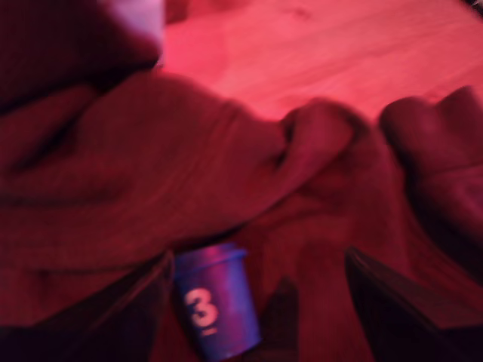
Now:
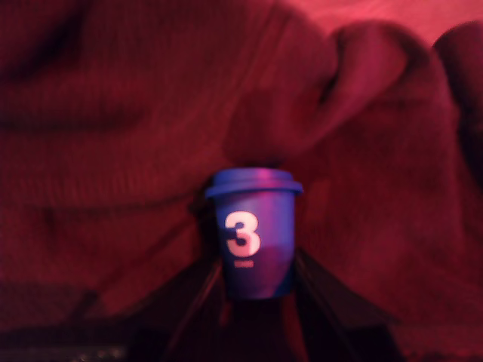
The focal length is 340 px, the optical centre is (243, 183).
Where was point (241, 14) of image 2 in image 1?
[198, 113]
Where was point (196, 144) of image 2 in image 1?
[164, 214]
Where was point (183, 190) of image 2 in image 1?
[155, 252]
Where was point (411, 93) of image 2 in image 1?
[356, 160]
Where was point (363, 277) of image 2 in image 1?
[316, 324]
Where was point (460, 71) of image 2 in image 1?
[399, 138]
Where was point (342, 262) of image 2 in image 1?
[296, 311]
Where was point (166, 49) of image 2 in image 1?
[142, 139]
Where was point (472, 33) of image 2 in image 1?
[408, 106]
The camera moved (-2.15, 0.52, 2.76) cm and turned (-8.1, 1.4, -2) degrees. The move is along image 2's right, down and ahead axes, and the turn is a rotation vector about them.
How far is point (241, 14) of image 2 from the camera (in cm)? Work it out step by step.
Same point in image 1: (198, 113)
Lens distortion: small
Without the rotation = (198, 113) rotated by (8.1, -1.4, 2) degrees = (191, 59)
Parallax in x = 191 − 241 = -50 px
Pixels from centre = 191 − 243 = -52 px
Depth = (focal length × move right − pixels from centre × move ahead) ÷ parallax = (340 × (-2.15) − (-52) × 2.76) ÷ (-50) = (-731 − (-143.52)) ÷ (-50) = -587.48 ÷ (-50) = 11.7 cm
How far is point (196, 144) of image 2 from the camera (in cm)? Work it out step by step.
Same point in image 1: (164, 214)
Lens distortion: small
Without the rotation = (164, 214) rotated by (8.1, -1.4, 2) degrees = (155, 163)
Parallax in x = 155 − 196 = -41 px
Pixels from centre = 155 − 243 = -88 px
Depth = (focal length × move right − pixels from centre × move ahead) ÷ parallax = (340 × (-2.15) − (-88) × 2.76) ÷ (-41) = (-731 − (-242.88)) ÷ (-41) = -488.12 ÷ (-41) = 11.9 cm
